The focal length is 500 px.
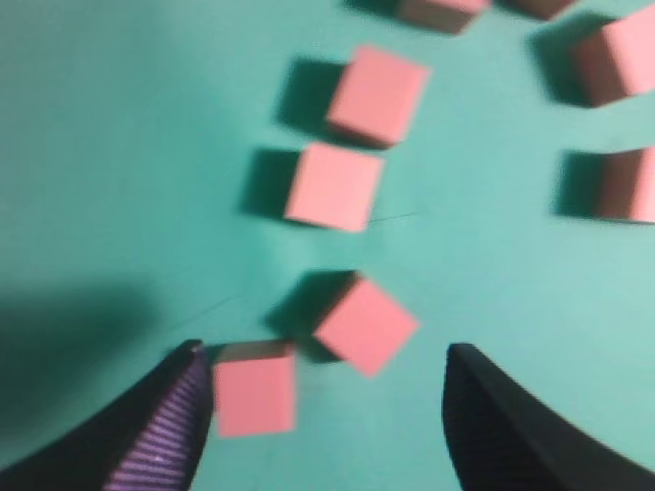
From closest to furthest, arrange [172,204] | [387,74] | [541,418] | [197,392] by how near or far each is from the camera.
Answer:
[541,418] < [197,392] < [387,74] < [172,204]

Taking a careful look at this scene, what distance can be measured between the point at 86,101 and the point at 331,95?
4.10 inches

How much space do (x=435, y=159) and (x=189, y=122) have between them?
0.355ft

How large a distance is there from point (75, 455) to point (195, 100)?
0.560ft

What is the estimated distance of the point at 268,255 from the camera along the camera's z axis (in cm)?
22.3

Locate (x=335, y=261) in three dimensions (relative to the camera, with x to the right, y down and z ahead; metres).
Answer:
(0.002, 0.015, 0.224)

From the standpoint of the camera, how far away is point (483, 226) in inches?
8.88

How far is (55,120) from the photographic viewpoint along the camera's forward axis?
8.48 inches

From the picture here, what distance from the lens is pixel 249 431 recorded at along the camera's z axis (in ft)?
0.638

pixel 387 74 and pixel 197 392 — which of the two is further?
pixel 387 74

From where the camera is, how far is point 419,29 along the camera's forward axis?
0.718 feet

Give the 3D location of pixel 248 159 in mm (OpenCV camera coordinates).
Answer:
(-36, -30, 219)

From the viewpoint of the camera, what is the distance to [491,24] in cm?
22.0

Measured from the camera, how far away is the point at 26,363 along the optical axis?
222 millimetres

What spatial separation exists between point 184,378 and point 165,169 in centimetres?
14.0

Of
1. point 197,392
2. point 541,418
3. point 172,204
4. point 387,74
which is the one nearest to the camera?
point 541,418

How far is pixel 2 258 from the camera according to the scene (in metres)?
0.218

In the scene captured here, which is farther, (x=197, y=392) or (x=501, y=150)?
(x=501, y=150)

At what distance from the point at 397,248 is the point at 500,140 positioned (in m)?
0.066

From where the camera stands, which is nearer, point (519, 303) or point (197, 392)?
point (197, 392)

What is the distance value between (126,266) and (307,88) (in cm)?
11.1

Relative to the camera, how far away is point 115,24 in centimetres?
21.5

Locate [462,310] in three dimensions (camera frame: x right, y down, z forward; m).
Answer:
(0.060, 0.038, 0.229)
